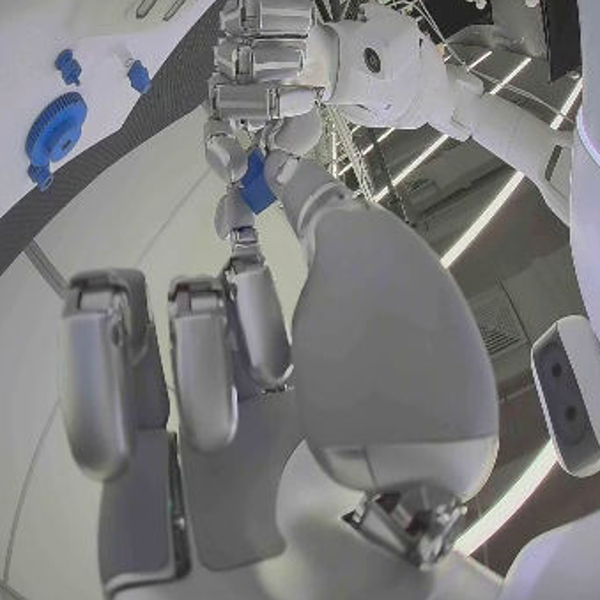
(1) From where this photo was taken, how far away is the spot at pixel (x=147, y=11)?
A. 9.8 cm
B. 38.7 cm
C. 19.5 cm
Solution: A
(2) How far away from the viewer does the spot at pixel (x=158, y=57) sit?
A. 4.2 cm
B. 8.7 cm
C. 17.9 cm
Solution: C
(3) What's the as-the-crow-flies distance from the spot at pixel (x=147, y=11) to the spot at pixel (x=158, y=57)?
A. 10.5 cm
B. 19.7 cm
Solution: A
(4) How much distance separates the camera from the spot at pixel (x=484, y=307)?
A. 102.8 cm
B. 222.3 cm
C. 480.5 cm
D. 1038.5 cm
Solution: B
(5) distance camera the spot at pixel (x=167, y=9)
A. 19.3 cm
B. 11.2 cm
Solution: B
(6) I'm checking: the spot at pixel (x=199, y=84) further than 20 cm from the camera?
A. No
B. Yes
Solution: B
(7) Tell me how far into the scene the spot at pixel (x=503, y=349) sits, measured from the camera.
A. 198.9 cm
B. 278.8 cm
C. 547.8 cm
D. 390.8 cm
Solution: A
